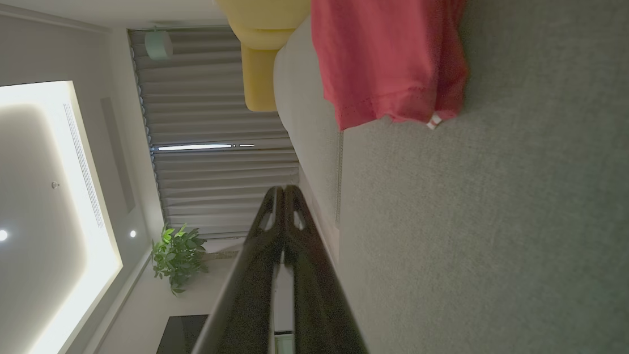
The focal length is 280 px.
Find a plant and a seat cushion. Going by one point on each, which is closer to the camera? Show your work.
Plant: at (178, 251), depth ≈ 332.4 cm
Seat cushion: at (319, 164), depth ≈ 67.9 cm
Depths: 67.9 < 332.4
Answer: seat cushion
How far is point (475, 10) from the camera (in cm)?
13.8
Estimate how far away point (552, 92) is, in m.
0.105
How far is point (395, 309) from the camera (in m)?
0.233
